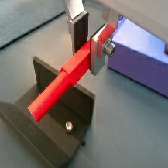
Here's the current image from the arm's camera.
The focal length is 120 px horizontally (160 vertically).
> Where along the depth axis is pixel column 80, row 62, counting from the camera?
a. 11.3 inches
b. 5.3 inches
b
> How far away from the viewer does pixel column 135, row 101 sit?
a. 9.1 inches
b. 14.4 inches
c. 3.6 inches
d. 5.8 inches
a
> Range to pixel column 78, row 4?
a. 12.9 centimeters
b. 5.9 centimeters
a
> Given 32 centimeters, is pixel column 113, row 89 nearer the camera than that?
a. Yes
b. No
a
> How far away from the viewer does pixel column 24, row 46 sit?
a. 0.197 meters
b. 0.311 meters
b
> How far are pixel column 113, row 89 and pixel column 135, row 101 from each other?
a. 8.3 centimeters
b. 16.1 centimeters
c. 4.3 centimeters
c
